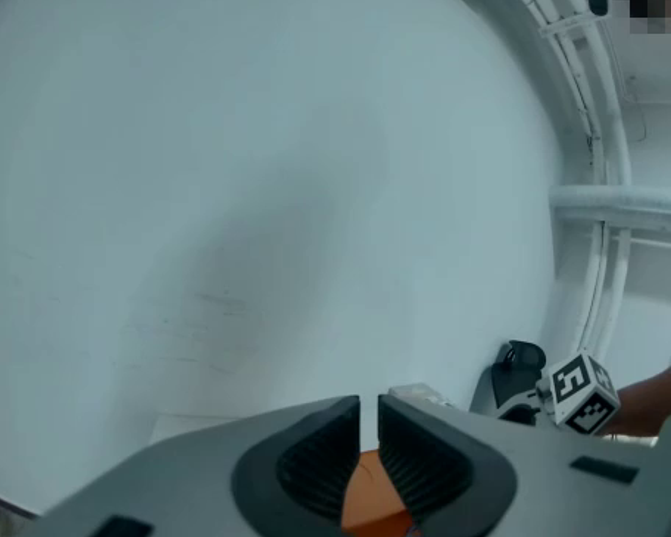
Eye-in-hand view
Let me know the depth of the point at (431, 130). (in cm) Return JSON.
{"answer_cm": 58.2}
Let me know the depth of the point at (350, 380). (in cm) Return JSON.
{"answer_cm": 58.1}
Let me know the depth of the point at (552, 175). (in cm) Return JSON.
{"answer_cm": 104.5}
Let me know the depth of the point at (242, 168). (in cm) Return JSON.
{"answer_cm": 42.0}
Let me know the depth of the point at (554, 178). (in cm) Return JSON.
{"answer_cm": 106.2}
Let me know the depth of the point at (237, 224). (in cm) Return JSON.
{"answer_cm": 43.2}
